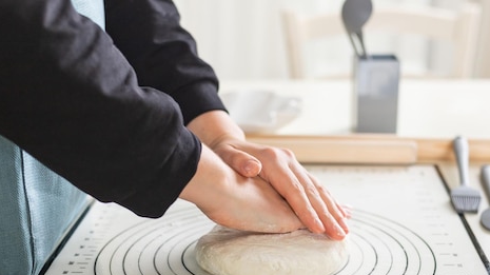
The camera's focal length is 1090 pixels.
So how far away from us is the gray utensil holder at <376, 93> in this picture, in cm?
158.1 cm
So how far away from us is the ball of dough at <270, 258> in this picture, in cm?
112.4 cm
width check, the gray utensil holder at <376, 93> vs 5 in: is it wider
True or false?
false
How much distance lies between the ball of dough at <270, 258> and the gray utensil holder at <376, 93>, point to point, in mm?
528 mm
